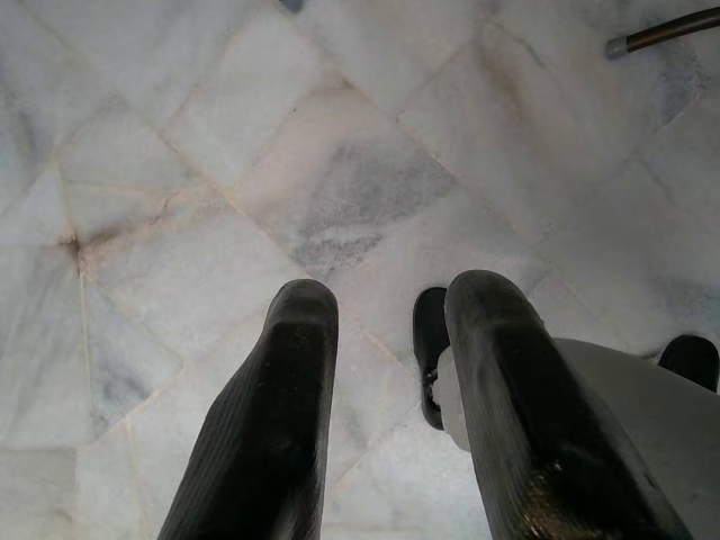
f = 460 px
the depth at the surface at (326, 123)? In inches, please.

Roughly 25.9 inches.

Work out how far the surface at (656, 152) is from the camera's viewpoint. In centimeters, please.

Roughly 62.8 centimeters.

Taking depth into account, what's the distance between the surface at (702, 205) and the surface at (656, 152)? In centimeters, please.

Roughly 9.4 centimeters.

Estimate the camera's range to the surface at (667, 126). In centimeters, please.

Roughly 62.8 centimeters.

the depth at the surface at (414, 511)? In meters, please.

Roughly 0.652 meters.

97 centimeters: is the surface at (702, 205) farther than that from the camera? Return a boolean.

False

